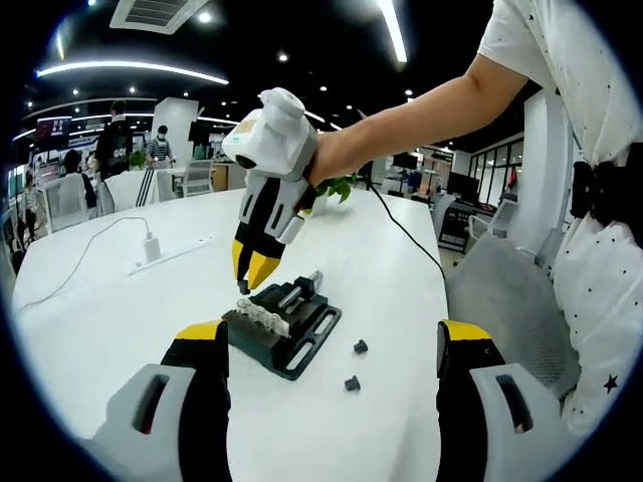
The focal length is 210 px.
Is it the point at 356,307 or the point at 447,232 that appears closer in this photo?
the point at 356,307

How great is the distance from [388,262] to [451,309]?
216mm

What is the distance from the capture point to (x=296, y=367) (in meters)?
0.213

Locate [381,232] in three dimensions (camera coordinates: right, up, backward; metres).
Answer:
(0.198, 0.004, -0.792)

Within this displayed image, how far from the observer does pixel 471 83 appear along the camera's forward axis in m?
0.168

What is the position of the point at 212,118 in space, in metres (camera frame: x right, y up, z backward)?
(-3.399, 3.338, -4.852)

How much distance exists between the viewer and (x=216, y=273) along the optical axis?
378 millimetres

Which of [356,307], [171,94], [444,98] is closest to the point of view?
[444,98]

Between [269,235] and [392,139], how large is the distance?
0.558ft

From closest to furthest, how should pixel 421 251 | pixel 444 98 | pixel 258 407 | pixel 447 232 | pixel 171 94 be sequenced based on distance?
pixel 258 407 → pixel 444 98 → pixel 421 251 → pixel 447 232 → pixel 171 94

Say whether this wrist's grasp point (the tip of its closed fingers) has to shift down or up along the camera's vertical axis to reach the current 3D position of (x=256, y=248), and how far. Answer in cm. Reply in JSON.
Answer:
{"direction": "up", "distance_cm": 4.3}

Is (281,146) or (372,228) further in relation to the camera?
(372,228)

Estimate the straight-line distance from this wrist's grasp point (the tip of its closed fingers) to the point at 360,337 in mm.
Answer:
193

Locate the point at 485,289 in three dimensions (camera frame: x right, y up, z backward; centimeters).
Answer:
(28.8, -10.4, -30.3)

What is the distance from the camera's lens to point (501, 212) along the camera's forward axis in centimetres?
177.1

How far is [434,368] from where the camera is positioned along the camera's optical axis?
0.223m

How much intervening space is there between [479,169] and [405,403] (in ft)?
22.562

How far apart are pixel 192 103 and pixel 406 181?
620.8 cm

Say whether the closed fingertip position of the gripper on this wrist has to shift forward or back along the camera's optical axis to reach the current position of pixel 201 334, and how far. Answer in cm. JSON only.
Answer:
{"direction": "back", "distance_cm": 3.8}

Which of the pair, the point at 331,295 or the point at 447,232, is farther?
the point at 447,232

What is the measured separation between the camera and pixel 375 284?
0.429 m

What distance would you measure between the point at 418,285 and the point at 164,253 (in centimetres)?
60.7

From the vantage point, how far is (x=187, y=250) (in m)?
0.441

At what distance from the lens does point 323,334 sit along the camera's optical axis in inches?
10.66

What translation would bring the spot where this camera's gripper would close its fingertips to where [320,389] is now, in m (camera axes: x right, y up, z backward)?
(-0.013, -0.116, -0.076)

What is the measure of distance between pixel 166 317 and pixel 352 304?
31.2 cm

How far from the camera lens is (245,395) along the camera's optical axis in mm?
165
